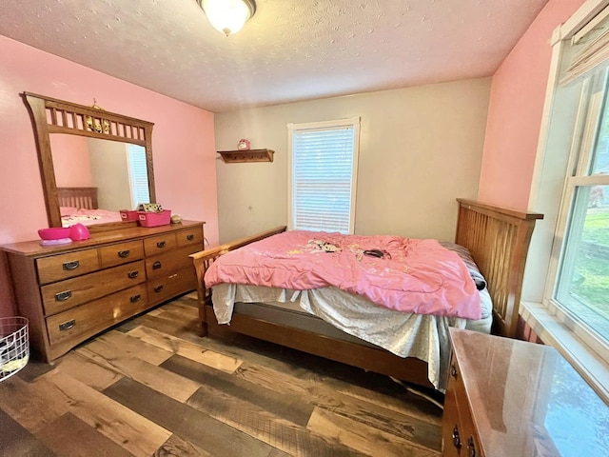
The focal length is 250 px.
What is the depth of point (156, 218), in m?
2.65
